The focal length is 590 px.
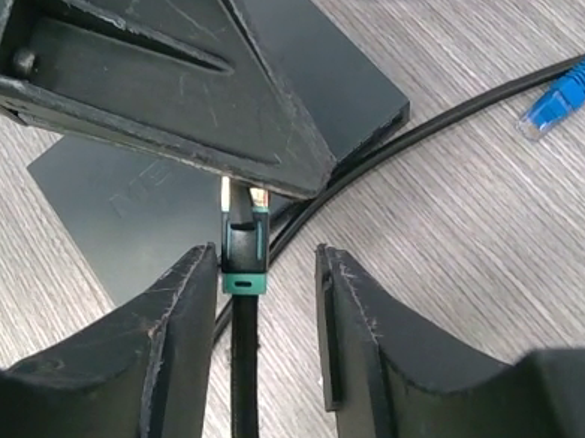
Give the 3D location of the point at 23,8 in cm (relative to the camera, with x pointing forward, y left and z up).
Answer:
(11.8, 5.6, 4.4)

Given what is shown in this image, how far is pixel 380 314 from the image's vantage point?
0.320ft

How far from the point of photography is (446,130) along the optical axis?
0.274 meters

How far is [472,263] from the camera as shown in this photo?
259mm

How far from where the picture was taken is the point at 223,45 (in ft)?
0.452

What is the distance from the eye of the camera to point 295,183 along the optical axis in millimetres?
144

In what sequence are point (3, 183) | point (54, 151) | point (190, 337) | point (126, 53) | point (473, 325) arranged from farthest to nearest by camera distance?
point (3, 183)
point (54, 151)
point (473, 325)
point (126, 53)
point (190, 337)

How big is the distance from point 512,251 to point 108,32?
7.71 inches

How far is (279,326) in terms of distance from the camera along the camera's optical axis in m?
0.268

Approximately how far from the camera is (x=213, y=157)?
0.450 ft

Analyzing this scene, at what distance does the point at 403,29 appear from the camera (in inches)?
11.35

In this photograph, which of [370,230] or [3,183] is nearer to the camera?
[370,230]

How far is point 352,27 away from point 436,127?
69 mm

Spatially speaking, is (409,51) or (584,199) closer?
(584,199)

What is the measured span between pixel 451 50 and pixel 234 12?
0.569 ft

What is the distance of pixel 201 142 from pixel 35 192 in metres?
0.204

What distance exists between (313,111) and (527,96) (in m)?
0.100

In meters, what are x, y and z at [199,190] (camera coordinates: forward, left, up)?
(0.263, 0.042, 0.013)

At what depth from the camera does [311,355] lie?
0.263m

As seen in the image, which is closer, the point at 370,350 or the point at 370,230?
the point at 370,350

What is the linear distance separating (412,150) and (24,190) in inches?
7.95

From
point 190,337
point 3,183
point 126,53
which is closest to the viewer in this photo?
point 190,337

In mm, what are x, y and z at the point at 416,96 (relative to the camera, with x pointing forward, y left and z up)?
(279, -59, 59)
